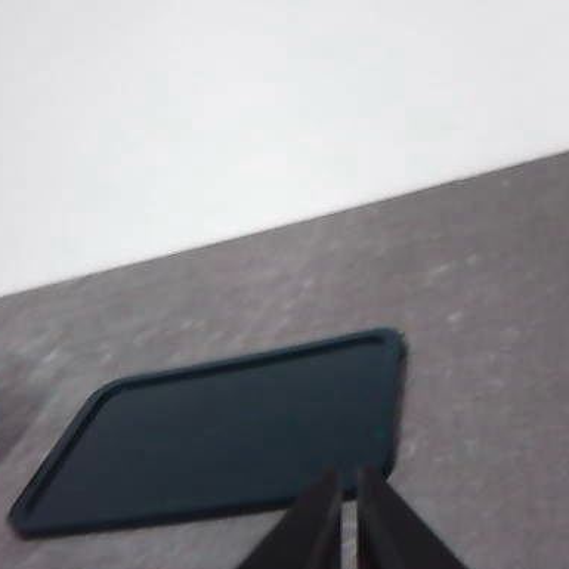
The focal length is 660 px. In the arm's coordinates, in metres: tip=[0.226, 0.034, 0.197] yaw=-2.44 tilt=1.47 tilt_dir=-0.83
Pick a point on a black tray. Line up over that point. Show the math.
Black tray: pixel (223, 435)
Spot straight below the gripper: below the image
Gap right in the image: about -0.146 m
Gap up in the image: about 0.275 m
Image right, in the arm's axes = (cos(yaw), sin(yaw)) = (cos(-2.44), sin(-2.44)) = (-0.764, -0.645)
Image up, in the arm's axes = (-sin(yaw), cos(yaw)) = (0.645, -0.764)
Move = gap right * image right + gap up * image up = -0.146 * (-0.764, -0.645) + 0.275 * (0.645, -0.764) = (0.289, -0.116) m
Goal = tip + move = (0.226, 0.034) + (0.289, -0.116) = (0.515, -0.082) m
Distance to move = sqrt(0.289^2 + (-0.116)^2) = 0.311 m
Lined up to begin with (within 0.02 m)? 0.311 >= 0.02, so no
